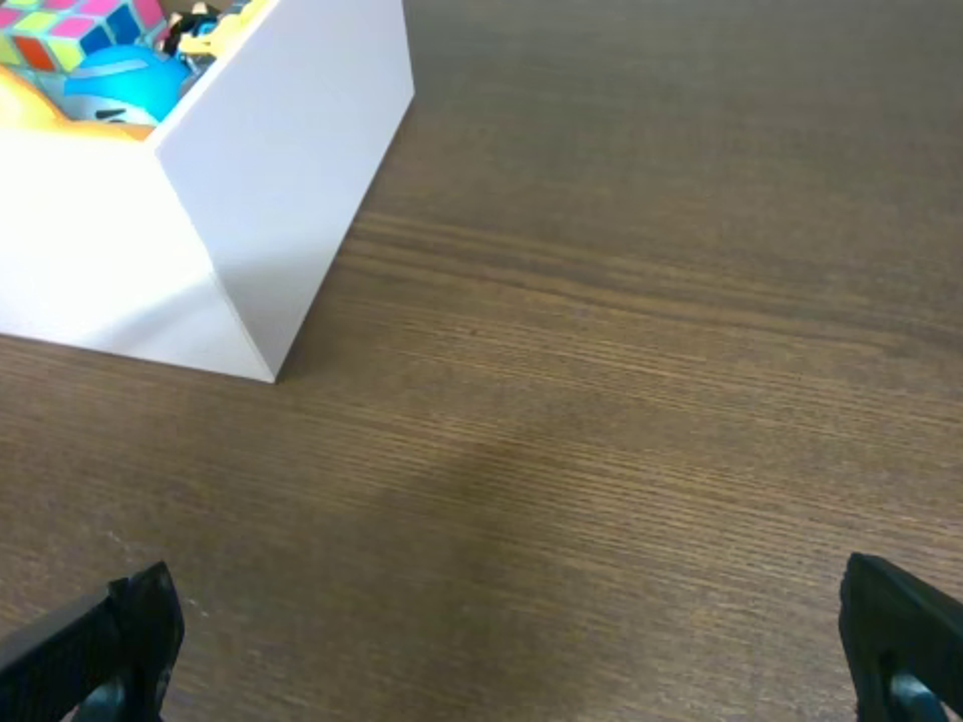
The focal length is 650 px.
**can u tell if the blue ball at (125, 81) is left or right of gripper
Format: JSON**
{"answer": "left"}

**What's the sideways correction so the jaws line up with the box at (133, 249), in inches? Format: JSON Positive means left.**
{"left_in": 4}

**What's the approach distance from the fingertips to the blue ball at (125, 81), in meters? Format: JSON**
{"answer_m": 0.22}

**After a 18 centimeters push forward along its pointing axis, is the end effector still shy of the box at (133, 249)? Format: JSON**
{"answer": false}

